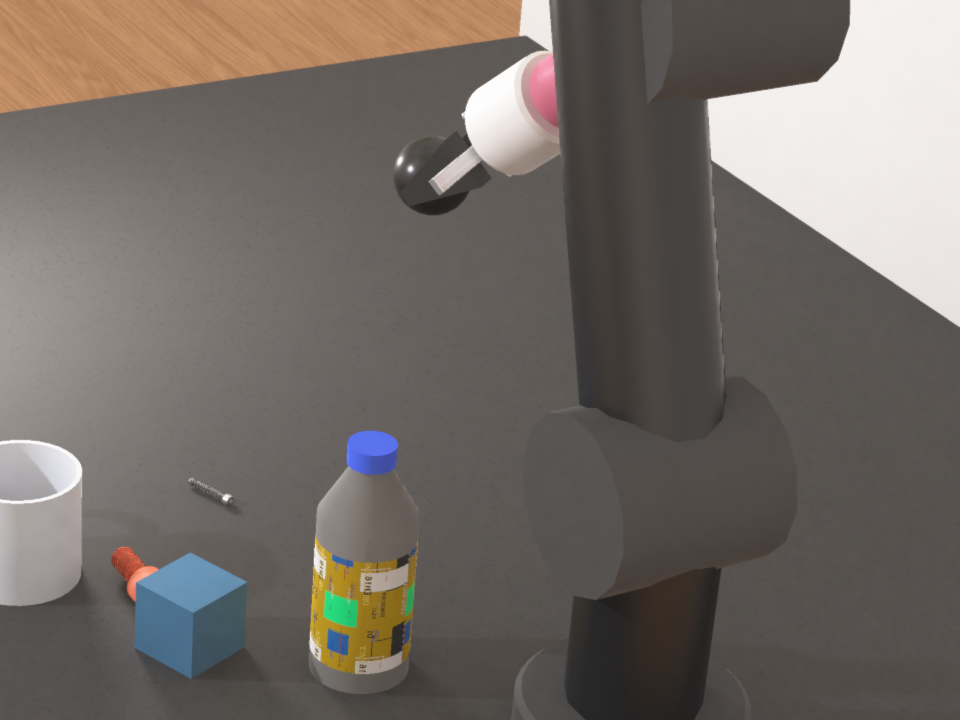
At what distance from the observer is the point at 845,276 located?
7.468 feet

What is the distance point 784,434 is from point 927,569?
0.348m

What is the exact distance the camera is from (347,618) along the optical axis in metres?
1.674

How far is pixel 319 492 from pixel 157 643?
0.234m

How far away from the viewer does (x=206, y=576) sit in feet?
5.624

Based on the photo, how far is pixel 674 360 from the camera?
5.033 feet

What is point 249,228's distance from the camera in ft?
7.457

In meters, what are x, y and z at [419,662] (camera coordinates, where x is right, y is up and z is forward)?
(-0.038, -0.190, 1.734)

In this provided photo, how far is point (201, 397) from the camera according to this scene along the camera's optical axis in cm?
201.5

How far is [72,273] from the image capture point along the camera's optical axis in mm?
2176

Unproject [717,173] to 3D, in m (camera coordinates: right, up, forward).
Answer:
(0.211, 0.165, 2.443)

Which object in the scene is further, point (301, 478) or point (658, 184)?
point (301, 478)

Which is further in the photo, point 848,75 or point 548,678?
point 848,75

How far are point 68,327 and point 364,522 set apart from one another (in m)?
0.525

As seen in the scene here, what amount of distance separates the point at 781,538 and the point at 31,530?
47.8 centimetres

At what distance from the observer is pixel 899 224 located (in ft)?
7.389

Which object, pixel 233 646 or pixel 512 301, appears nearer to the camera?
pixel 233 646

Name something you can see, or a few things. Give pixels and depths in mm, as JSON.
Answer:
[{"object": "bottle", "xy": [364, 572], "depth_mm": 1657}]
